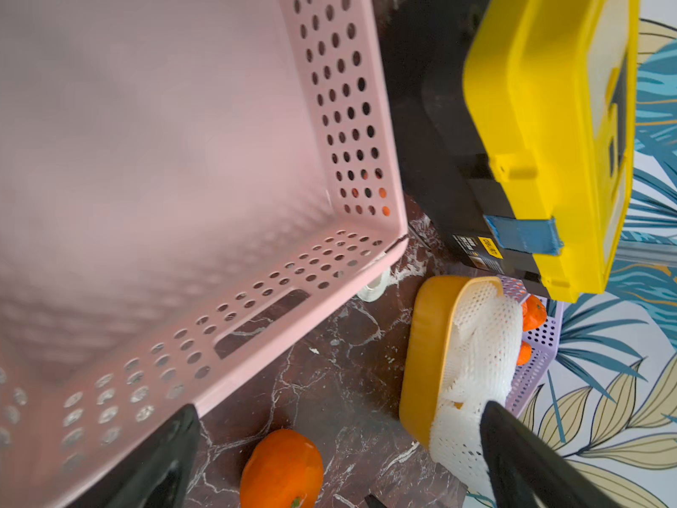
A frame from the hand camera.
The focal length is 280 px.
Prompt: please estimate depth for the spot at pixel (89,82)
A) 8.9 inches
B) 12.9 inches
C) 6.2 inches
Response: C

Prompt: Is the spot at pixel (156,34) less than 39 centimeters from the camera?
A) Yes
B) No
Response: A

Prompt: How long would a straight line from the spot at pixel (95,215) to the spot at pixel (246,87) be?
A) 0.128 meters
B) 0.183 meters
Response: A

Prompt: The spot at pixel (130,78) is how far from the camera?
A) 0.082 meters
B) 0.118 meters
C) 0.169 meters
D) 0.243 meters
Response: C

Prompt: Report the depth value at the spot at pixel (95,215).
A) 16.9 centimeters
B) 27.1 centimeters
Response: A

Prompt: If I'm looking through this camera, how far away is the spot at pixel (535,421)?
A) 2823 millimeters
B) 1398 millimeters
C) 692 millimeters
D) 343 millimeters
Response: C

